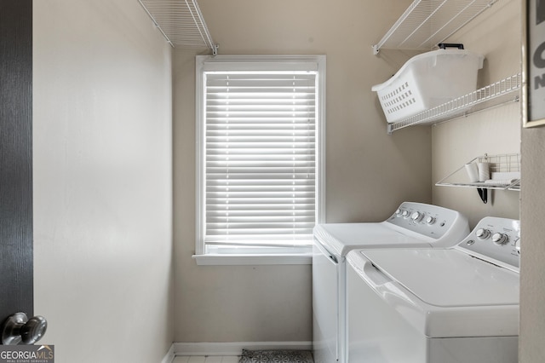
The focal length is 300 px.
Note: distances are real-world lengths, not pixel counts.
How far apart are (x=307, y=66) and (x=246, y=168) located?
0.85 meters

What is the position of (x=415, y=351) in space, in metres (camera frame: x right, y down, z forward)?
(0.37, 0.44, 0.78)

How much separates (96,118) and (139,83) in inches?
18.8

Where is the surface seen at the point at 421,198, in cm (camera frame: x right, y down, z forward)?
(108, 13, 221)

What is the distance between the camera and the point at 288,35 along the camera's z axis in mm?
2182

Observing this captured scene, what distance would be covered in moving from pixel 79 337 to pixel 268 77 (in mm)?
1844

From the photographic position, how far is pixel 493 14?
1580mm

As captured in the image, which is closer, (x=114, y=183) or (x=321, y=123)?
(x=114, y=183)

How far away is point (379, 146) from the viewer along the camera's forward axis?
2211 millimetres

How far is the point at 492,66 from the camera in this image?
1.58 metres

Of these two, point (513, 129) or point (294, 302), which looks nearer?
point (513, 129)

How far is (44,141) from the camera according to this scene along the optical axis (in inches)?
35.7

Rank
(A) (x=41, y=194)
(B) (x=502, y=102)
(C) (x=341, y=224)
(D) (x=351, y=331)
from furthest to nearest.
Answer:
(C) (x=341, y=224)
(B) (x=502, y=102)
(D) (x=351, y=331)
(A) (x=41, y=194)

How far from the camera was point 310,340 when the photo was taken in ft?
7.27

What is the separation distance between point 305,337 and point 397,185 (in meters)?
1.29

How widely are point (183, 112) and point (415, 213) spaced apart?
1.71m

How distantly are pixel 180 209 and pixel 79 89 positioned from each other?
1.24m

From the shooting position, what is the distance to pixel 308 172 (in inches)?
87.6

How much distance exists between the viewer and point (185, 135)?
2.20 meters

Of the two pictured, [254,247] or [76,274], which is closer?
[76,274]

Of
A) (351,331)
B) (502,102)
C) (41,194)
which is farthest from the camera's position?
(502,102)

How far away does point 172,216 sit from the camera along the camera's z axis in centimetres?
217
